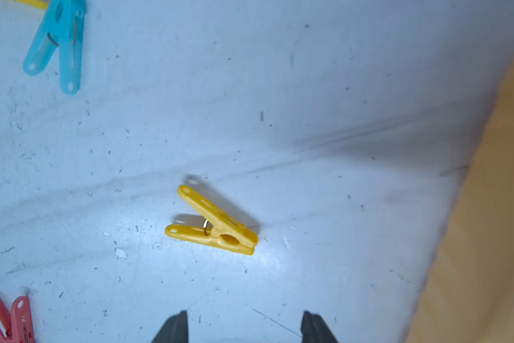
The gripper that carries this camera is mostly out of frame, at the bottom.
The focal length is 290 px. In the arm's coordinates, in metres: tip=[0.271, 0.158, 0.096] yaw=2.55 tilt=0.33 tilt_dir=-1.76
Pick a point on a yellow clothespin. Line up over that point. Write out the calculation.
Yellow clothespin: at (230, 236)
Going straight down, the gripper lands at: (266, 229)
Offset right in the picture ≈ -0.022 m
Offset up in the picture ≈ -0.005 m
Picture right, in the arm's axes = (cos(yaw), sin(yaw)) = (cos(2.55), sin(2.55)) = (-0.830, 0.558)
Picture up, in the arm's axes = (-sin(yaw), cos(yaw)) = (-0.558, -0.830)
Move = offset right × picture right + offset up × picture up = -0.022 × (-0.830, 0.558) + (-0.005) × (-0.558, -0.830) = (0.021, -0.008) m
Goal = tip + move = (0.271, 0.158) + (0.021, -0.008) = (0.292, 0.150) m
Distance to move = √(0.021² + (-0.008)²) = 0.022 m
Lined up before moving (within 0.02 m)? 0.022 ≥ 0.02, so no
